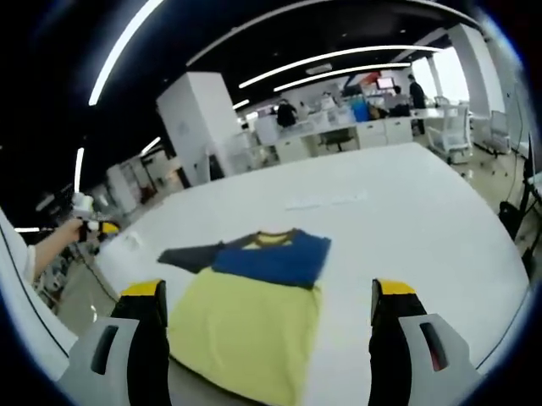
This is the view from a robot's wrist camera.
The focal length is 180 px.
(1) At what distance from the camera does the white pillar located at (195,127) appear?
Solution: About 2.79 m
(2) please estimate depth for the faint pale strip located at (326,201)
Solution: About 0.60 m
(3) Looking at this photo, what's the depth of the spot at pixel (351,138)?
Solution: About 2.87 m
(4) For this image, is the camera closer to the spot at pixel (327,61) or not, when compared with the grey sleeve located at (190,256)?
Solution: Nope
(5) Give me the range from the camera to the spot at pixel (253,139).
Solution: About 2.82 m
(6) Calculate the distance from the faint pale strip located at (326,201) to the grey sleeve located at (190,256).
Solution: About 0.51 m
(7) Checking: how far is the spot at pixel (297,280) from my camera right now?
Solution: About 0.35 m
